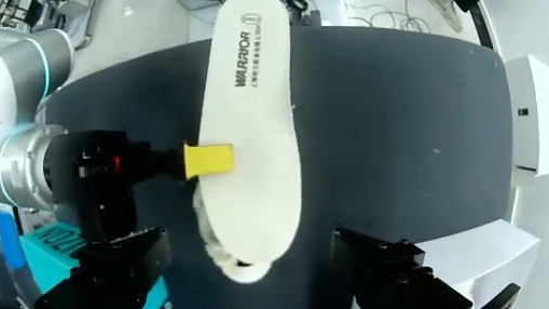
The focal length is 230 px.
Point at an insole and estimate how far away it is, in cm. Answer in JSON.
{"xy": [248, 115], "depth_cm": 17.9}
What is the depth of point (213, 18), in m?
1.008
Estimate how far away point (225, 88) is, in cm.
17.9
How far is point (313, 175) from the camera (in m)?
0.330
